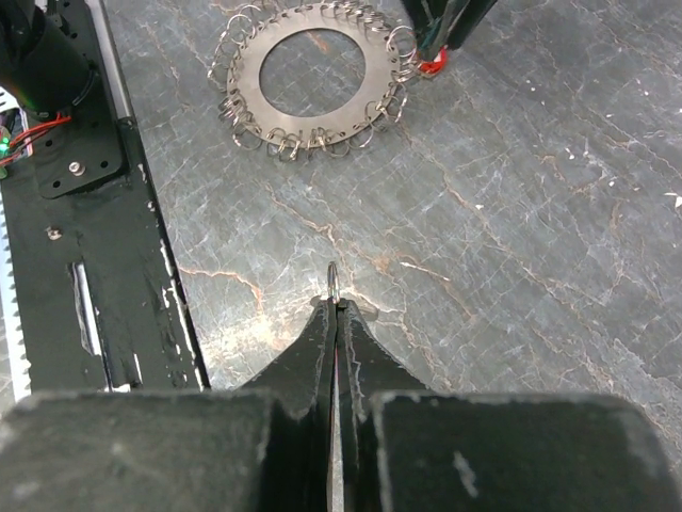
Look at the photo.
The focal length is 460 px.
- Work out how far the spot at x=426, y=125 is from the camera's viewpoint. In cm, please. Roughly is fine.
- The spot at x=426, y=125 has a depth from the camera of 34 centimetres.
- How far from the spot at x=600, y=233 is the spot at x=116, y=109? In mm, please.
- The straight-line distance between the spot at x=116, y=109 and the spot at x=600, y=233 is 377 millimetres.
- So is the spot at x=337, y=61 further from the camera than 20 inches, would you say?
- no
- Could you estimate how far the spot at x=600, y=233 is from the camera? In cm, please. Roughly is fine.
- The spot at x=600, y=233 has a depth from the camera of 30 centimetres.
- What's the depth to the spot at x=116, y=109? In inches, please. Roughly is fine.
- Measured from the camera, the spot at x=116, y=109 is 15 inches away.
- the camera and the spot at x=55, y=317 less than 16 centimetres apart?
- no
